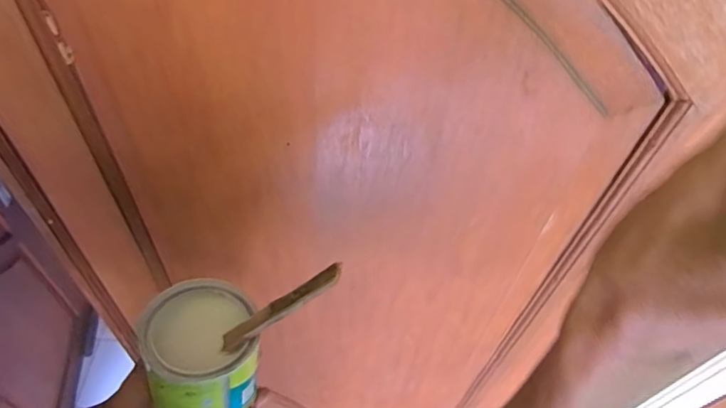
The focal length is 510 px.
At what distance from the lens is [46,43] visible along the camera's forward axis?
396mm

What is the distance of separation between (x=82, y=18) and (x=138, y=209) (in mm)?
236

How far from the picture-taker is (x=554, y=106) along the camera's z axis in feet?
1.300

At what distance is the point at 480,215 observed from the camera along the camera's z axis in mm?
509

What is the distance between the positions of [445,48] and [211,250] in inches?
14.68

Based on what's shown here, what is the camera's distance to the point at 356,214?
1.721ft

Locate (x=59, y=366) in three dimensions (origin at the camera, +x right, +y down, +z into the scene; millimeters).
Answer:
(-1193, 639, 1999)

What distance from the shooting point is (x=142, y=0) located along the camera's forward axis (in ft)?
1.206

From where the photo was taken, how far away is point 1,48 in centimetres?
39.9

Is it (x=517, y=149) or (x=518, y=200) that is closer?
(x=517, y=149)

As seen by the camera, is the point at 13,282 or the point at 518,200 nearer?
the point at 518,200

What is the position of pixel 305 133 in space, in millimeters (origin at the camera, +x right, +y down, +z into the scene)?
(-50, -61, 442)

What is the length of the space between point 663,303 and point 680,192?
0.038 meters

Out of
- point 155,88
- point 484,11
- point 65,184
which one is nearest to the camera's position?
point 484,11

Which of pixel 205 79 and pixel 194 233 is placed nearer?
pixel 205 79

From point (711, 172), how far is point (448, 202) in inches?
13.24

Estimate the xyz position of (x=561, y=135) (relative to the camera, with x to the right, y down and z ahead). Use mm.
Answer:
(162, -56, 414)

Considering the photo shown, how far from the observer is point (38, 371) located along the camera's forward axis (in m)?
1.867

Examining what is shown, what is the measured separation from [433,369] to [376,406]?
0.879 ft

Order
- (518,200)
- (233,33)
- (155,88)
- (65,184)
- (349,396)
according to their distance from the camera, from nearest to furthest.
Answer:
(233,33) → (155,88) → (518,200) → (65,184) → (349,396)

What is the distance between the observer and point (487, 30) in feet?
1.154

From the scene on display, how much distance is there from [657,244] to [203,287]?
0.413m

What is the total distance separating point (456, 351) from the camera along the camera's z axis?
2.440ft
